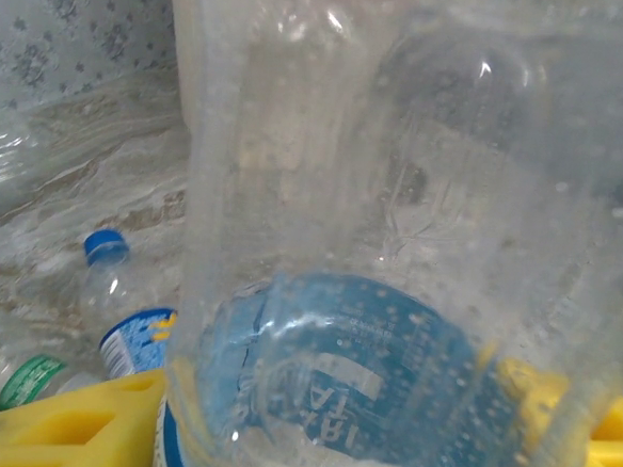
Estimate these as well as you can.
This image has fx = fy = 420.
Relative to the camera, is the surface at column 105, row 223 farther off than the surface at column 125, row 462? Write 1 for yes and 0 for no. 1
the surface at column 161, row 53 further from lens than the surface at column 91, row 154
Write 1 for yes and 0 for no. 1
I want to know how far the surface at column 153, row 168 is from the camera. Roughly 0.455 m from the viewpoint.
What's the distance from my viewpoint to the surface at column 116, row 286? Its depth is about 0.350 m.
The surface at column 48, row 144 — depth? 0.450 m or so.
How far from the surface at column 116, row 286 is the surface at column 161, row 53? Estimated: 0.432 m.
